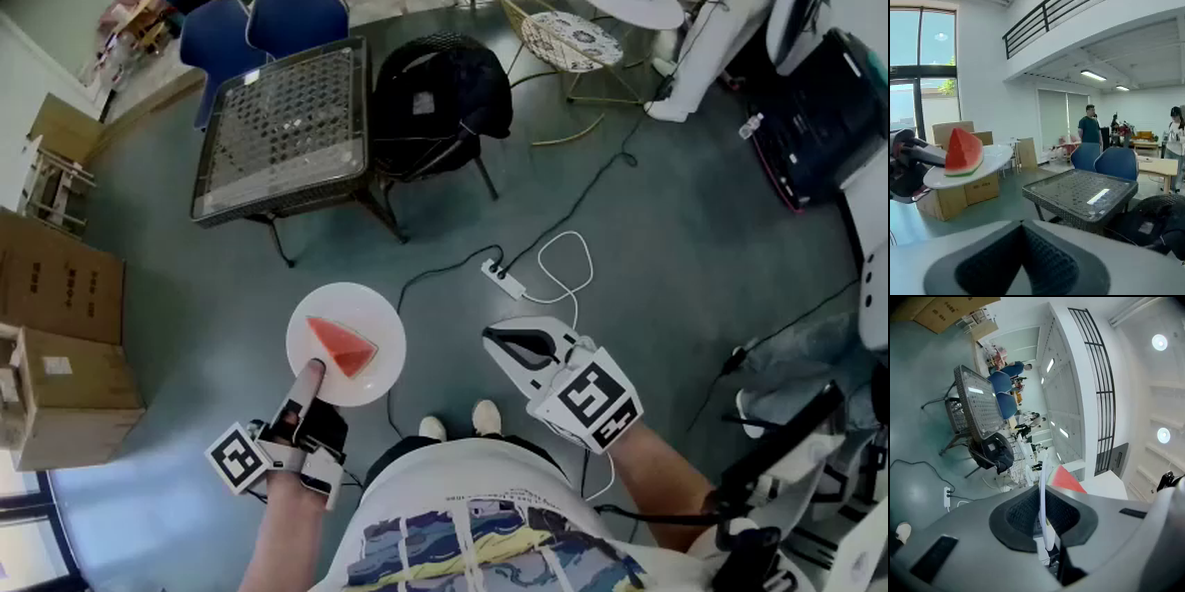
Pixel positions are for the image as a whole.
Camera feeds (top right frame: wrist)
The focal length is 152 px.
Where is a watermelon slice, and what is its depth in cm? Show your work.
Pixel: (965, 152)
Opposite edges: (947, 151), (982, 151)
Size in the image = 982 - 947 = 35 px
True size: about 5.4 cm
Distance from the camera = focal length * true size / size in the image = 152 * 5.4 / 35 = 23.5 cm
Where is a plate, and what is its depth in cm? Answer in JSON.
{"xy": [991, 163], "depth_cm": 23.1}
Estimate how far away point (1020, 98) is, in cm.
422.8
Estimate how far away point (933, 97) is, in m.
3.15
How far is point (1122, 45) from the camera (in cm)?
243.9
